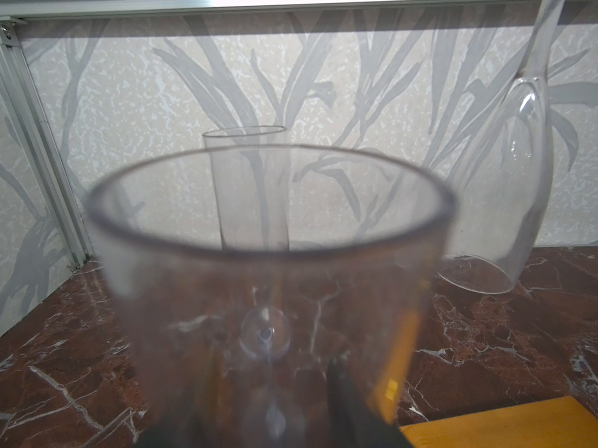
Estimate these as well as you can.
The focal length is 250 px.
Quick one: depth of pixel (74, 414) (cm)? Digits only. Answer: 22.8
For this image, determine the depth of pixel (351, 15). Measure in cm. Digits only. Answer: 39.4
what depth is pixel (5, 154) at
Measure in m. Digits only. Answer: 0.358
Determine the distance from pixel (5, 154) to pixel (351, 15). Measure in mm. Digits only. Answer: 584
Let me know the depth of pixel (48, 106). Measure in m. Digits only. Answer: 0.393
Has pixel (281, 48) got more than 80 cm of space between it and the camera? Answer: no
